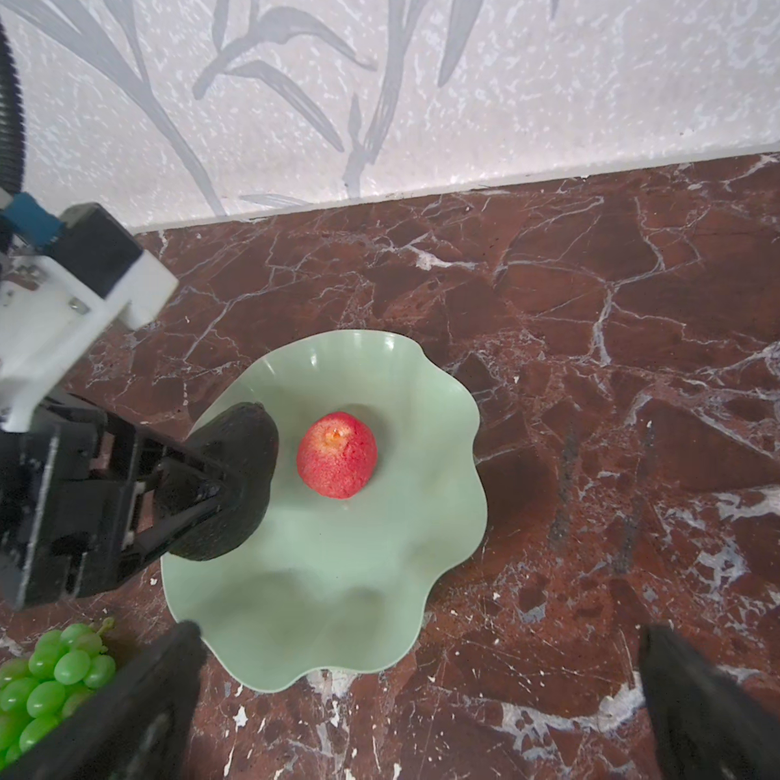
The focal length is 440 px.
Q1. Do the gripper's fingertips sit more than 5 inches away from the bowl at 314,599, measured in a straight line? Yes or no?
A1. yes

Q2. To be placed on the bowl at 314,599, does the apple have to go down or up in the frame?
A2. down

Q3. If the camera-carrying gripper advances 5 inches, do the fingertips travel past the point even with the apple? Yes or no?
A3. no

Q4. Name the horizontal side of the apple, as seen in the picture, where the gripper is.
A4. right

